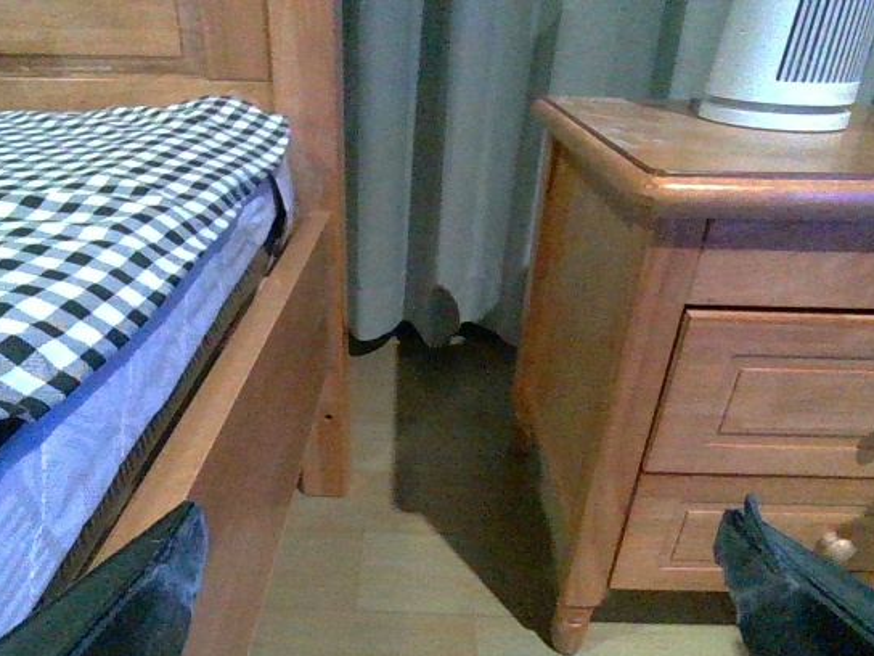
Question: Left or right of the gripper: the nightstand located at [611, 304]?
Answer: Pretty sure it's right.

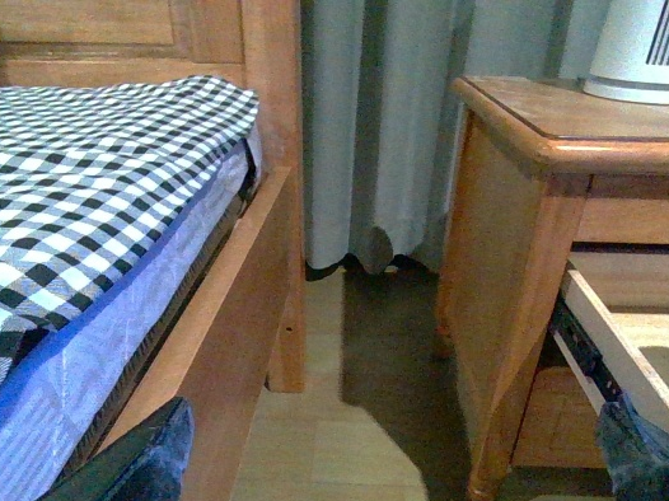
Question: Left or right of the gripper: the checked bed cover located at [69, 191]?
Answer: Pretty sure it's left.

